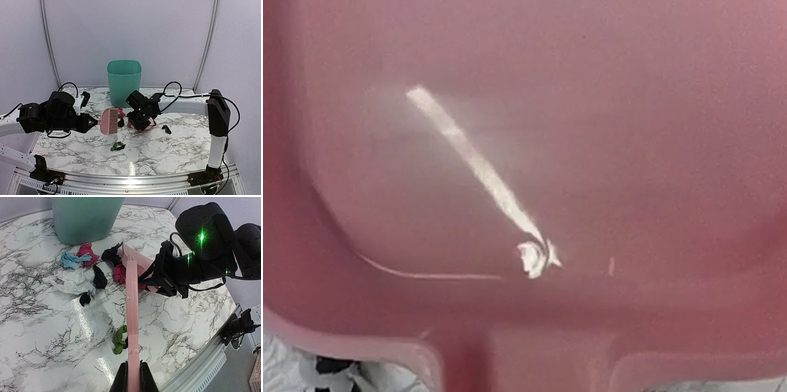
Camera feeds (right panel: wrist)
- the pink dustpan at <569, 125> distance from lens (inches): 3.9
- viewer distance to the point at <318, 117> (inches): 4.0
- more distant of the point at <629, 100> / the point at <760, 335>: point at <629, 100>
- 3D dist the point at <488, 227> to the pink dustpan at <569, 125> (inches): 1.1
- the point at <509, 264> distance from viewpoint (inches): 3.9
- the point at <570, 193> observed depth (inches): 3.9
